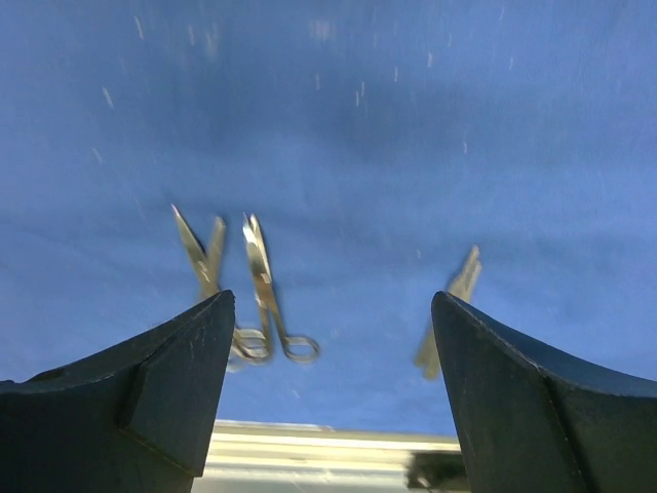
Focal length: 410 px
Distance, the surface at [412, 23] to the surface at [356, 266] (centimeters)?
13.2 centimeters
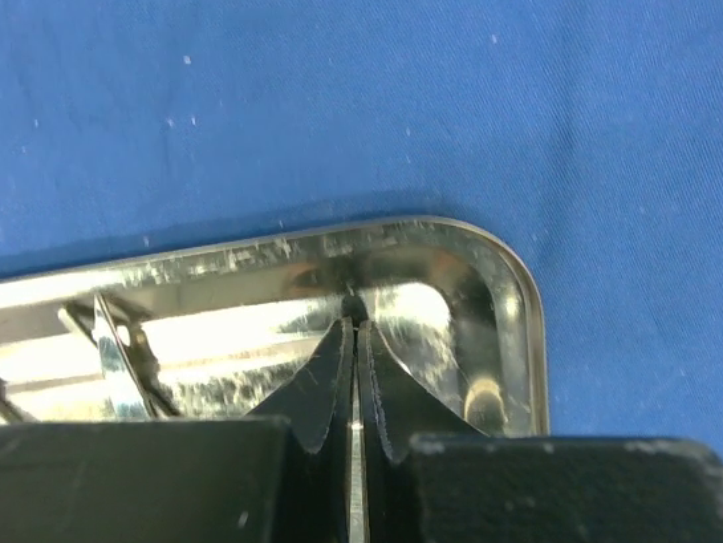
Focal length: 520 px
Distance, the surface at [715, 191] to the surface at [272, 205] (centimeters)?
11.7 centimeters
